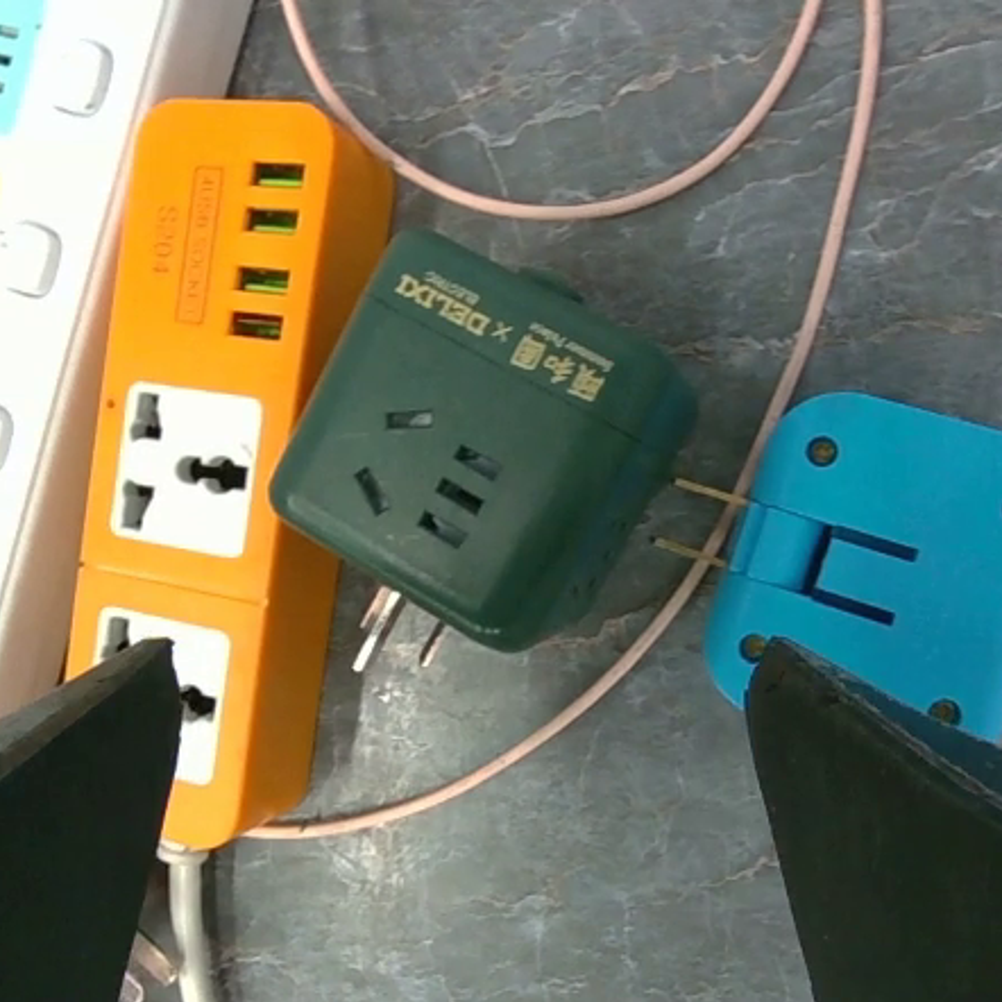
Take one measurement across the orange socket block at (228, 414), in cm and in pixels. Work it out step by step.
True size ~ 15.7 cm
Edges: (166, 839), (275, 103)
Size in the image = sqrt((275 - 166)**2 + (839 - 103)**2) = 744 px
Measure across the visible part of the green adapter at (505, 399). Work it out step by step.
True size ~ 5.7 cm
Edges: (389, 588), (570, 294)
Size in the image = sqrt((570 - 389)**2 + (588 - 294)**2) = 345 px
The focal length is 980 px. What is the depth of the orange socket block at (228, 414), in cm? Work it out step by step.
Distance = focal length * true size / size in the image = 980 * 15.7 / 744 = 20.7 cm
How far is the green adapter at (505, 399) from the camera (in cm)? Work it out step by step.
Distance = focal length * true size / size in the image = 980 * 5.7 / 345 = 16.2 cm
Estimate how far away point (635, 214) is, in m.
0.210
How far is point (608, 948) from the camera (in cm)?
21.5
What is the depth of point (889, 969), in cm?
9.9
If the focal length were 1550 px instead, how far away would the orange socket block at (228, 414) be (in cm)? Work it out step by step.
Distance = focal length * true size / size in the image = 1550 * 15.7 / 744 = 32.7 cm
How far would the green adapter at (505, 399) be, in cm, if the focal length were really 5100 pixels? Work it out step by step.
Distance = focal length * true size / size in the image = 5100 * 5.7 / 345 = 84.3 cm
